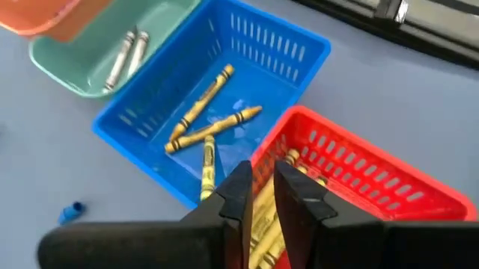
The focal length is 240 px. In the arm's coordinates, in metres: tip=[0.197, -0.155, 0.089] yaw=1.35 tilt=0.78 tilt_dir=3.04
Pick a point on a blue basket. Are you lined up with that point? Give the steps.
Blue basket: pixel (230, 33)
Where the gripper would land if it went straight down: (264, 200)
Gap right in the picture ≈ -0.027 m
Gap up in the picture ≈ 0.152 m
Picture right, in the arm's axes = (cos(yaw), sin(yaw)) = (cos(1.35), sin(1.35)) = (0.219, 0.976)
Picture up, in the arm's axes = (-sin(yaw), cos(yaw)) = (-0.976, 0.219)
Move = gap right · picture right + gap up · picture up = -0.027 · (0.219, 0.976) + 0.152 · (-0.976, 0.219) = (-0.154, 0.007) m
New position = tip + move = (0.197, -0.155) + (-0.154, 0.007) = (0.043, -0.148) m
Length of the move = √((-0.154)² + 0.007²) = 0.154 m
Lined up (within 0.02 m)? 0.154 ≥ 0.02, so no
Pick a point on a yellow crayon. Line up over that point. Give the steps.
Yellow crayon: pixel (193, 112)
Where the gripper would land if it went straight down: (264, 200)
Gap right in the picture ≈ -0.062 m
Gap up in the picture ≈ 0.079 m
Picture right, in the arm's axes = (cos(yaw), sin(yaw)) = (cos(1.35), sin(1.35)) = (0.219, 0.976)
Picture up, in the arm's axes = (-sin(yaw), cos(yaw)) = (-0.976, 0.219)
Move = gap right · picture right + gap up · picture up = -0.062 · (0.219, 0.976) + 0.079 · (-0.976, 0.219) = (-0.091, -0.043) m
New position = tip + move = (0.197, -0.155) + (-0.091, -0.043) = (0.106, -0.198) m
Length of the move = √((-0.091)² + (-0.043)²) = 0.101 m
Lined up before moving (within 0.02 m)? 0.101 ≥ 0.02, so no
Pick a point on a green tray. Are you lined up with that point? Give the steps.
Green tray: pixel (75, 62)
Where the gripper would land if it went straight down: (264, 200)
Gap right in the picture ≈ -0.178 m
Gap up in the picture ≈ 0.130 m
Picture right, in the arm's axes = (cos(yaw), sin(yaw)) = (cos(1.35), sin(1.35)) = (0.219, 0.976)
Picture up, in the arm's axes = (-sin(yaw), cos(yaw)) = (-0.976, 0.219)
Move = gap right · picture right + gap up · picture up = -0.178 · (0.219, 0.976) + 0.130 · (-0.976, 0.219) = (-0.166, -0.145) m
New position = tip + move = (0.197, -0.155) + (-0.166, -0.145) = (0.031, -0.300) m
Length of the move = √((-0.166)² + (-0.145)²) = 0.220 m
Lined up (within 0.02 m)? 0.220 ≥ 0.02, so no
